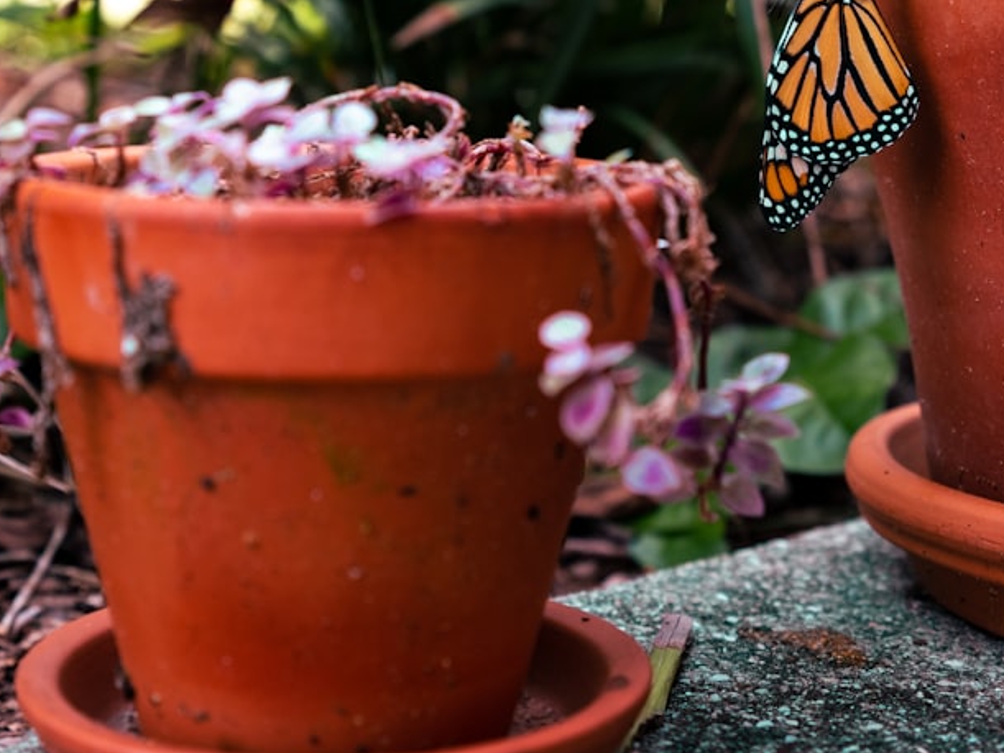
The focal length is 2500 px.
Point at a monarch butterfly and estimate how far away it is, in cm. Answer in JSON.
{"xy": [832, 74], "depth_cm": 53.8}
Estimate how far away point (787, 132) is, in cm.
55.1
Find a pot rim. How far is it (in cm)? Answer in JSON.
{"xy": [286, 209], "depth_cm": 41.2}
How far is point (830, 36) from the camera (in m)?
0.54
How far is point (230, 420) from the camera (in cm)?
42.1
